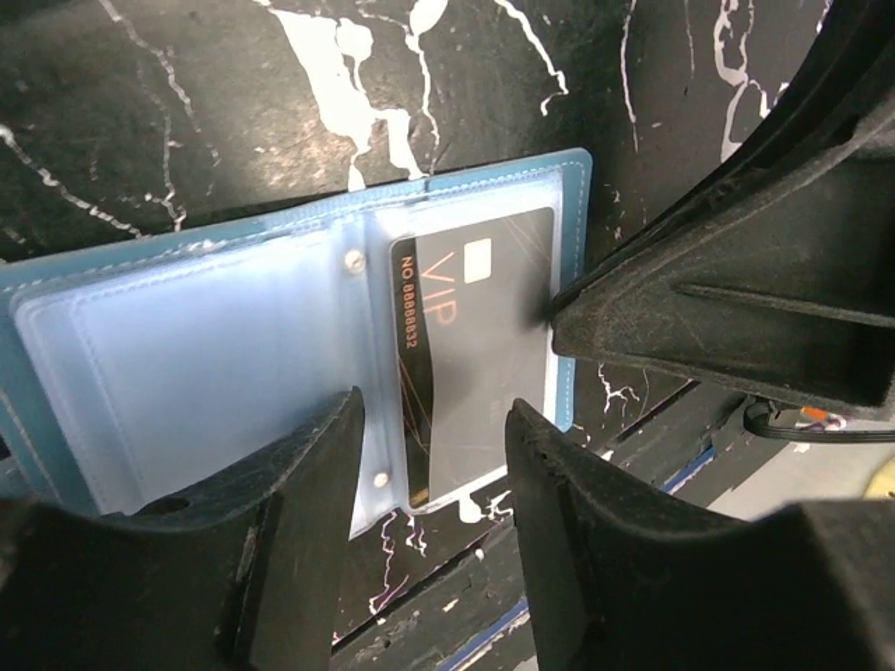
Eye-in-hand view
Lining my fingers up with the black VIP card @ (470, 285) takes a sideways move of 11 millimetres to the right.
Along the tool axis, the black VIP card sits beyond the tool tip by 27 millimetres.
